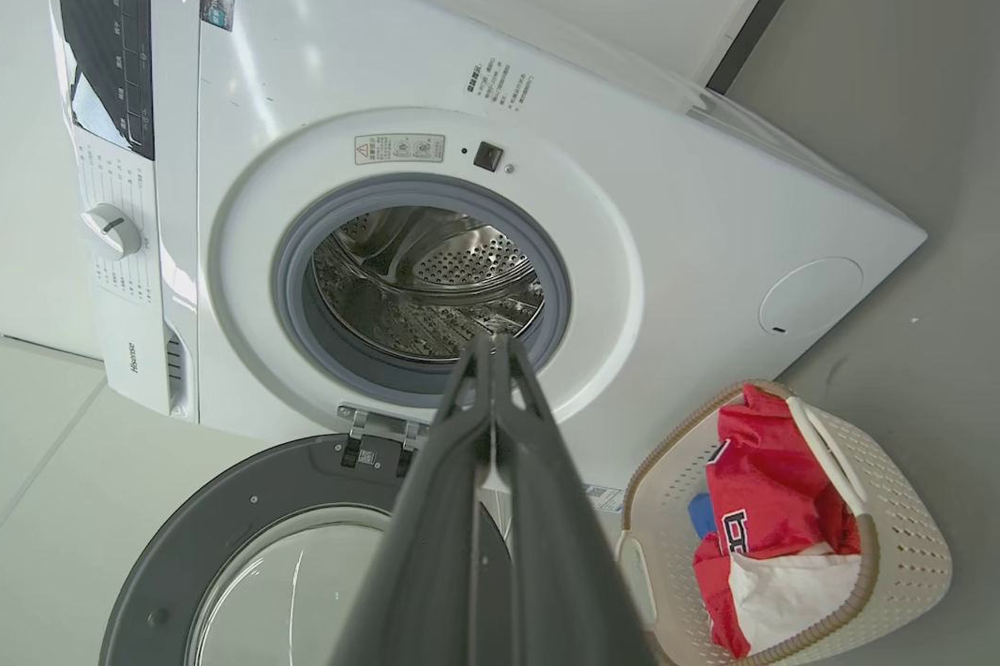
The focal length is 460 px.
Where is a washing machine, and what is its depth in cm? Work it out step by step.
Position in the image: (399, 175)
Endpoints: (84, 239), (923, 239)
Span in pixels = 923 - 84 = 839 px
True span ≈ 87.4 cm
Distance from the camera = focal length × true span / span in pixels = 460 × 87.4 / 839 = 47.9 cm
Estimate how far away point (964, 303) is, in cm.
44.8
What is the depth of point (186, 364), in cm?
59.0
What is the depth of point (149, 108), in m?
0.389
